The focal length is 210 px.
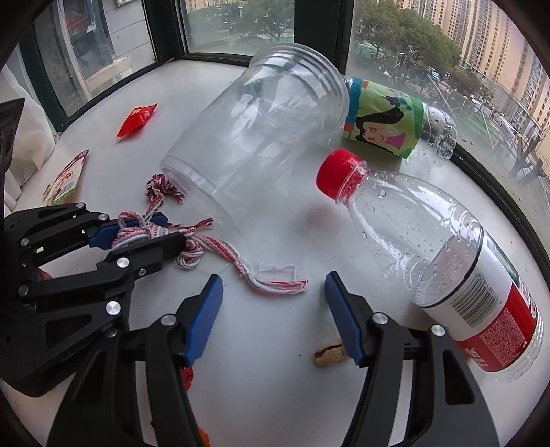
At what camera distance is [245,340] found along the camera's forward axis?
0.353 ft

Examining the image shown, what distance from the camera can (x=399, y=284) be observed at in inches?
4.70

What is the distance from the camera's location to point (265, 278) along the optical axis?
0.414 feet

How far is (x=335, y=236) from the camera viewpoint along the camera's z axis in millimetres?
139

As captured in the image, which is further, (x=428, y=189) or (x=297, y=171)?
(x=297, y=171)

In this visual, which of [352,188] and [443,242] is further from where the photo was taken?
[352,188]

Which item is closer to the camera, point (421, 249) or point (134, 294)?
point (421, 249)

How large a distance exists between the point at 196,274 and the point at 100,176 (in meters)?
0.189

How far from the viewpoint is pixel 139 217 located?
4.74 inches

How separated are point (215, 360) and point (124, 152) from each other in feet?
0.815

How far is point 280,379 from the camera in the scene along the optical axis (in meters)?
0.096

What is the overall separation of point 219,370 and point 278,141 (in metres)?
0.137

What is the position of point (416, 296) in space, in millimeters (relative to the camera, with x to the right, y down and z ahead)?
(82, 39, 95)

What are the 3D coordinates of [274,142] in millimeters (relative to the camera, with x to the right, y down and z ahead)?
(1, -48, 112)

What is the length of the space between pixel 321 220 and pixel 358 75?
0.234 metres

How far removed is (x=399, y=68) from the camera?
0.168 m

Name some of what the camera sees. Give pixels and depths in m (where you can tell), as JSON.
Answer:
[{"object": "peanut shell", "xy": [328, 354], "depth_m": 0.096}, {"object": "red-capped water bottle", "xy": [433, 248]}, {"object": "green-labelled bottle", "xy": [384, 120], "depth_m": 0.140}]

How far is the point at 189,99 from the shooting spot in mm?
254
